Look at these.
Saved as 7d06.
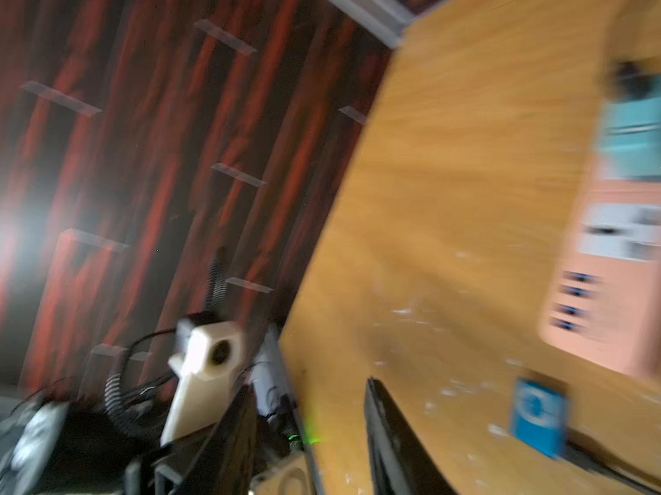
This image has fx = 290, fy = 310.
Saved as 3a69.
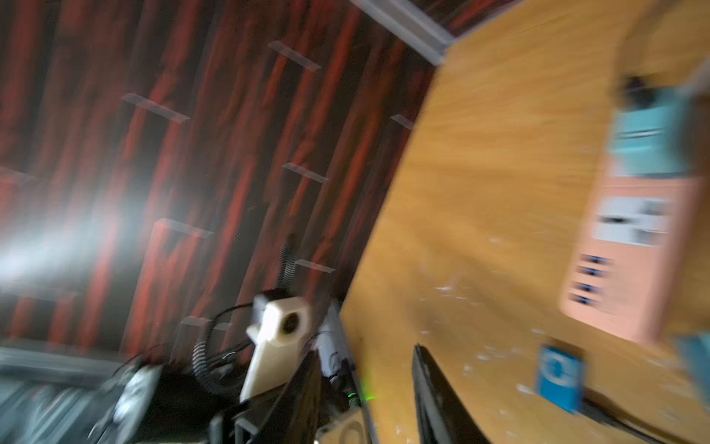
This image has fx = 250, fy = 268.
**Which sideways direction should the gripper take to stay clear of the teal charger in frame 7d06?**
Left.

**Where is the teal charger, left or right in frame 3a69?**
Right.

